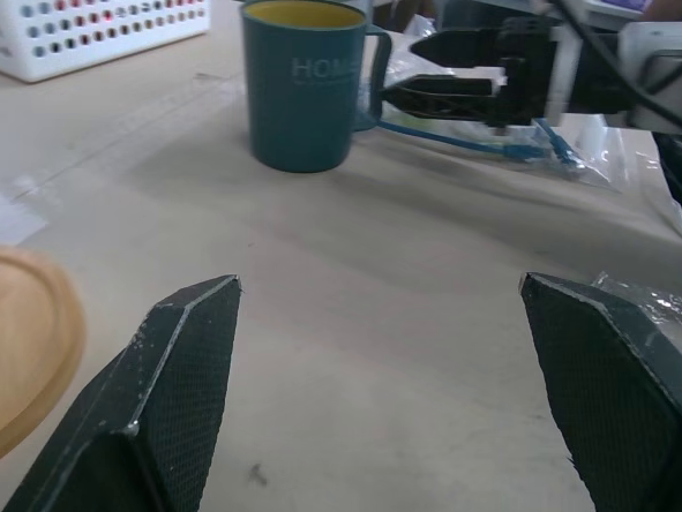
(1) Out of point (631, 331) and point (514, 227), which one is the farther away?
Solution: Point (514, 227).
